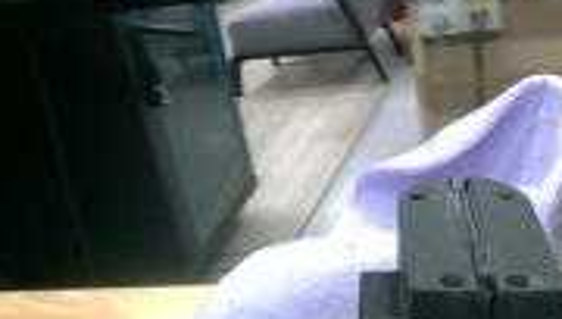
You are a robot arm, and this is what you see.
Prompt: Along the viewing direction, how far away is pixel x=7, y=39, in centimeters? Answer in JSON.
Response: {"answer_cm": 137}

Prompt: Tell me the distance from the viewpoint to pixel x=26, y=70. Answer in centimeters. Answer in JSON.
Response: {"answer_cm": 138}

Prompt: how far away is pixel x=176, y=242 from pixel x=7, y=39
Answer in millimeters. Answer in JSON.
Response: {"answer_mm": 563}

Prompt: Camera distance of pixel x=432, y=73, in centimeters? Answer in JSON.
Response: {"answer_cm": 146}

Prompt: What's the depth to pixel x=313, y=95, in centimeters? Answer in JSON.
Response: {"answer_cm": 339}

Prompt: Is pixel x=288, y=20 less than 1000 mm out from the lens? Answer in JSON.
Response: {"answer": false}

